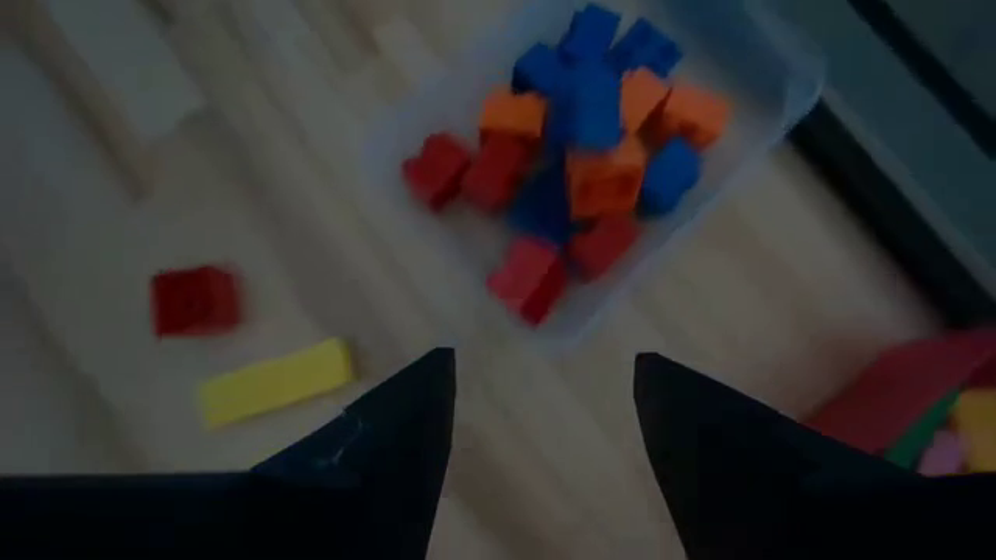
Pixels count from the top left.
Hauling the yellow block seen at x=268, y=386 over to the blue block seen at x=669, y=178, which side of the yellow block seen at x=268, y=386 is the leading side, left or right?
[1] right
[2] left
-> [1]
Which side of the yellow block seen at x=268, y=386, right or left from the camera's view, can a gripper come in from sideways with no risk of bumping the blue block seen at x=669, y=178?
[1] left
[2] right
-> [1]
